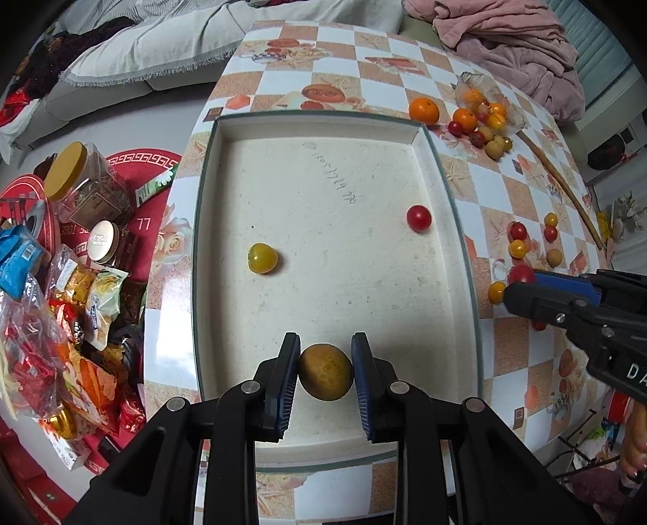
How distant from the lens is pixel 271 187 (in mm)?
204

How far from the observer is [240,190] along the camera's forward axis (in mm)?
201

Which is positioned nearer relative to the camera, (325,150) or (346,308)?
(346,308)

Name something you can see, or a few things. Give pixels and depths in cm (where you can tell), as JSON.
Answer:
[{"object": "white tray", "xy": [409, 133], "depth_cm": 22.5}, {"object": "bench", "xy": [514, 347], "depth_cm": 20.7}, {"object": "brown-green round fruit", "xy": [326, 376], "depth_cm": 9.9}, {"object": "yellow tomato", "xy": [263, 257], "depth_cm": 17.2}, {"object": "glass bowl", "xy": [483, 97]}, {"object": "red tomato", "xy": [419, 217], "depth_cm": 19.6}]

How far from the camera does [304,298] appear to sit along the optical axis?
0.187 metres

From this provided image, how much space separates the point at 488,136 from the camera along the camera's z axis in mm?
250

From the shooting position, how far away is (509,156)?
27.4 cm

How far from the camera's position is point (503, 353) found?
20.4 centimetres

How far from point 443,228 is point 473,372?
0.132 meters

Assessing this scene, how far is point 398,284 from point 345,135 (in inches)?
6.22

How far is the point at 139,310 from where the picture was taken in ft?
1.004

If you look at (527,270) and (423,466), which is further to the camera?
(527,270)

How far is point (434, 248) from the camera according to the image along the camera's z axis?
0.702ft

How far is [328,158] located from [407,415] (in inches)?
8.64

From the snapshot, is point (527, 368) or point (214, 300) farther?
point (527, 368)

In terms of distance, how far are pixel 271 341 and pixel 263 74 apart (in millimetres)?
327

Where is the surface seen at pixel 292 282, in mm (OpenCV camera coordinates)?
(-25, 5, 189)

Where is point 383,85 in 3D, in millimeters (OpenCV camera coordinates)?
(80, -265, 265)
